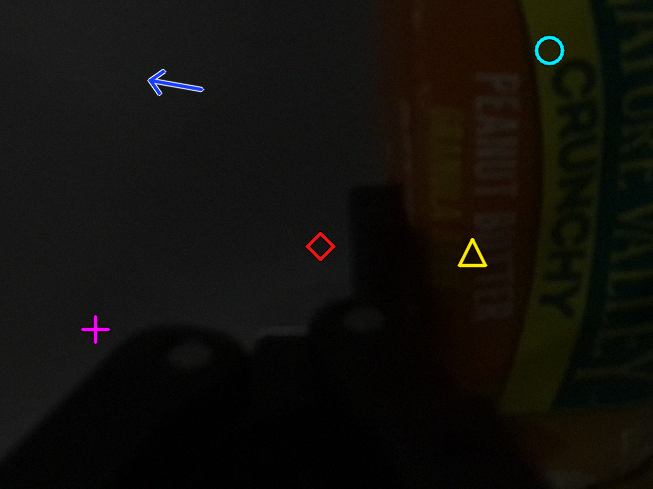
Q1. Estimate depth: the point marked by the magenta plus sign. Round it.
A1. 0.27 metres

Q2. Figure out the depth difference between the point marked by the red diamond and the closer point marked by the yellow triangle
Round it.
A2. 0.11 metres

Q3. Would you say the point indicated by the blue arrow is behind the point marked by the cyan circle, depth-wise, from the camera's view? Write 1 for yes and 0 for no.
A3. 1

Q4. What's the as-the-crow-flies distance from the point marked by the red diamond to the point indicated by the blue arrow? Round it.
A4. 0.05 metres

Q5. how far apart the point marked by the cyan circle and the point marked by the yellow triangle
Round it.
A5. 0.03 metres

